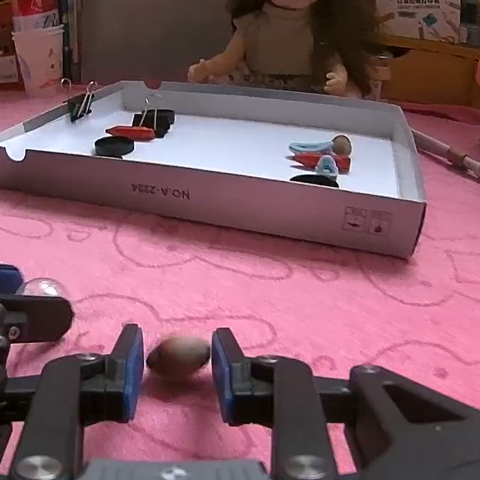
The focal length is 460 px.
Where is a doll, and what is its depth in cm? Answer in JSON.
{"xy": [293, 19], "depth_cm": 47.1}
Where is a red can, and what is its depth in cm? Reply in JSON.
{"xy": [33, 4], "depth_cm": 55.5}
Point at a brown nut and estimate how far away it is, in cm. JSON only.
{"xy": [178, 356], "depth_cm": 15.6}
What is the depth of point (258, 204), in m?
0.25
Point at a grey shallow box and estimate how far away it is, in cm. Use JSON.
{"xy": [204, 197], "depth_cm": 26.6}
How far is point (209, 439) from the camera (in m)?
0.15
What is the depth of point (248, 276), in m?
0.23
